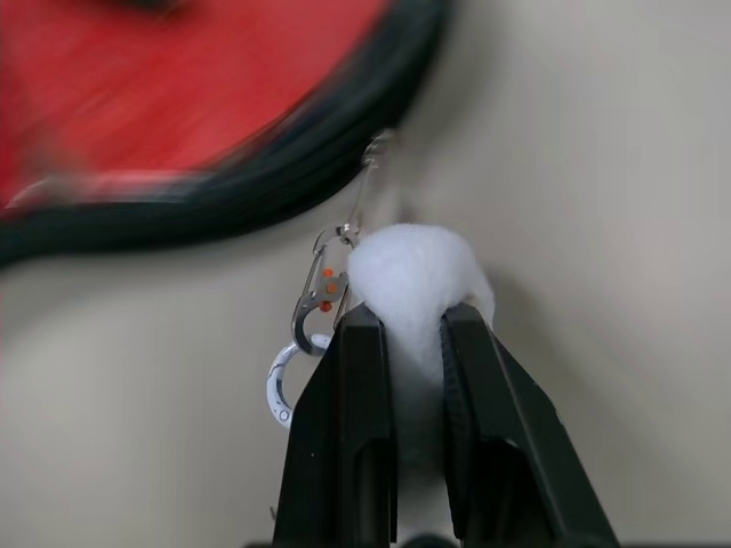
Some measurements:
what's the gap in depth from point (366, 335) to point (299, 218)
(Unit: inches)

Around 2.0 in

Is point (431, 392) nearer the camera than point (392, 180), or is it the reverse?

Point (431, 392)

am i right that point (448, 307) is further from camera than point (543, 296)
Answer yes or no.

No

depth from camera for point (441, 491)
(Unit: inches)

Around 2.9 in

How far is it from point (543, 296) over to point (366, 335) in inches?

Around 2.7 in

